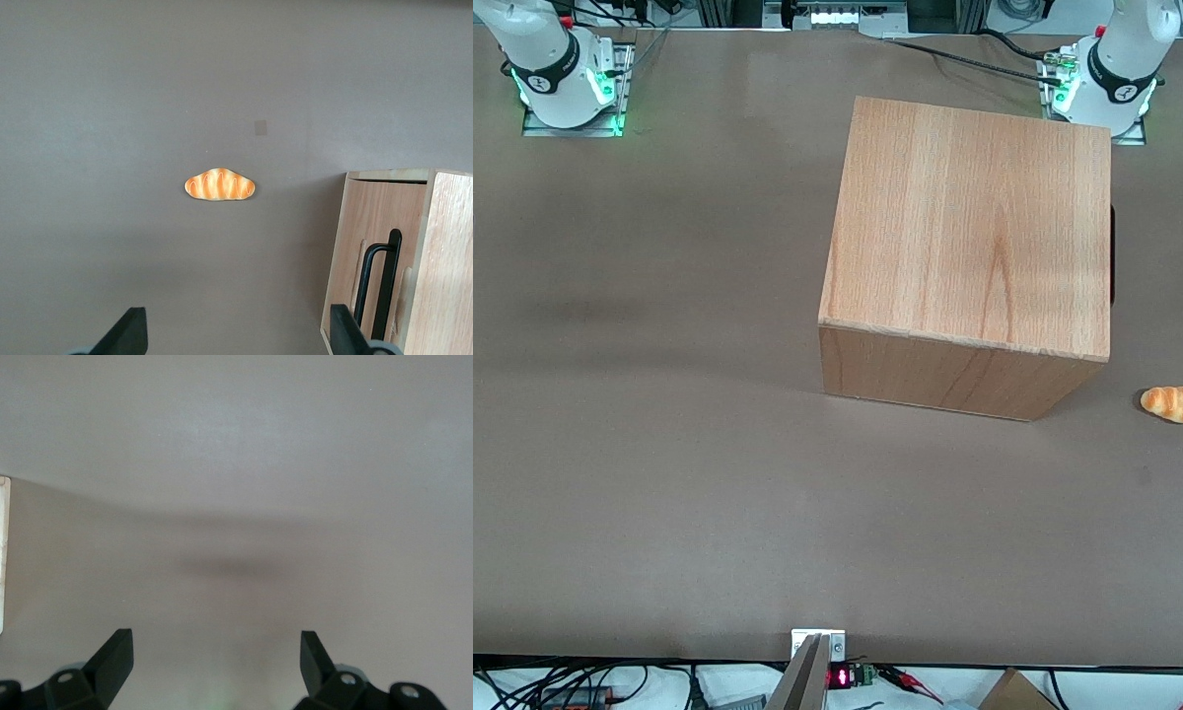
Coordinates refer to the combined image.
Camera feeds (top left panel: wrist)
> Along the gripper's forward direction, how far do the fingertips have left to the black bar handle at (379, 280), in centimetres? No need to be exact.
24 centimetres in the pointing direction.
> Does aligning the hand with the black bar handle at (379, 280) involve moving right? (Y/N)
Y
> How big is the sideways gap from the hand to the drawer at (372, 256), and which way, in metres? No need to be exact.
About 0.15 metres right.
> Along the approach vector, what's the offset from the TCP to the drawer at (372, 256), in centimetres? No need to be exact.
21 centimetres.
